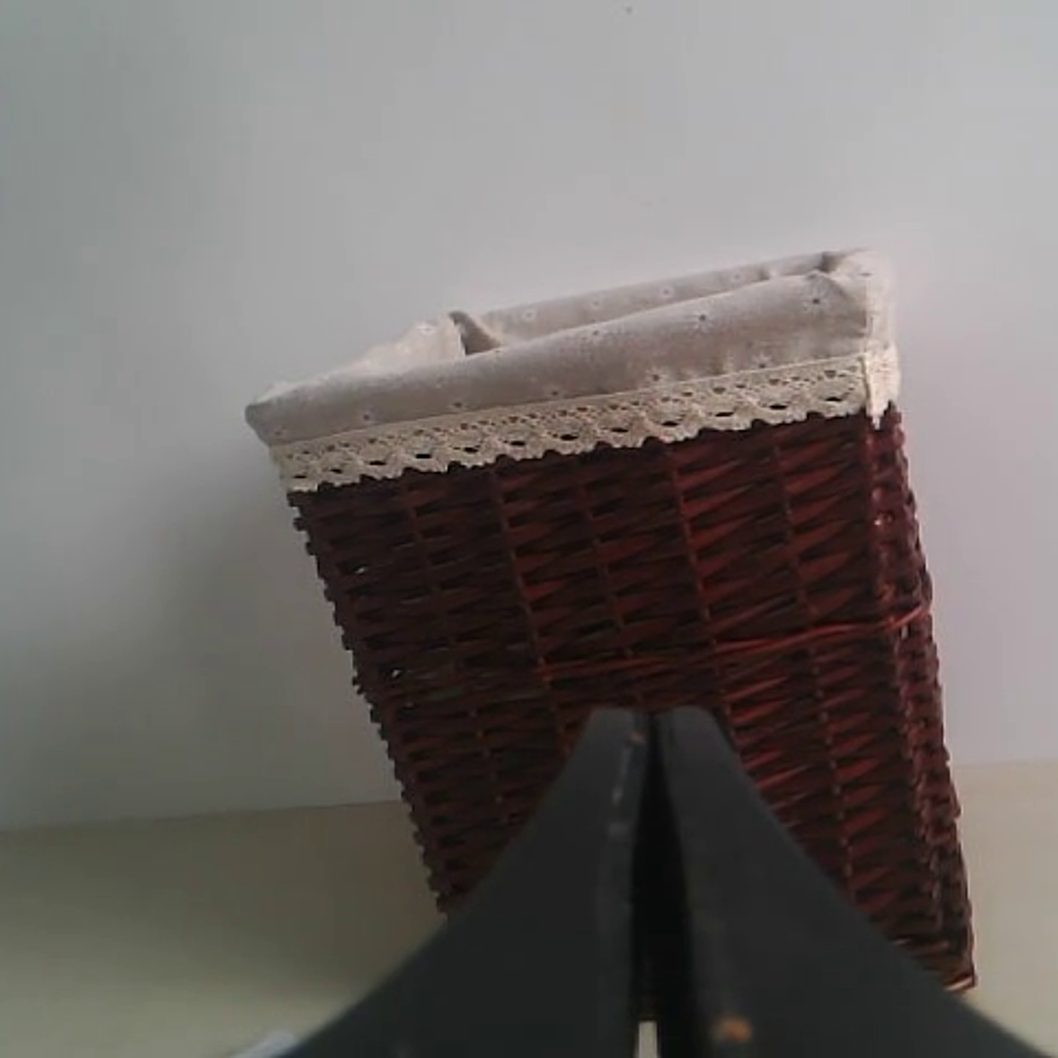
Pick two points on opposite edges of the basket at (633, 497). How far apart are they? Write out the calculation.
Physical size ≈ 28.3 cm
Edge pixels: (366, 697), (929, 615)
Size in the image = √((929 - 366)² + (697 - 615)²) = 569 px
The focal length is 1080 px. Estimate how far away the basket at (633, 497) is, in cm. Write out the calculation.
Distance = focal length × physical size / size in the image = 1080 × 28.3 / 569 = 53.7 cm
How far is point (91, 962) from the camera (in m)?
0.732
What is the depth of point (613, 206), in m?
0.695
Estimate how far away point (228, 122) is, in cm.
73.0
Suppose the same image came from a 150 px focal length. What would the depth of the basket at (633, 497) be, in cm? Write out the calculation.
Distance = focal length × physical size / size in the image = 150 × 28.3 / 569 = 7.5 cm
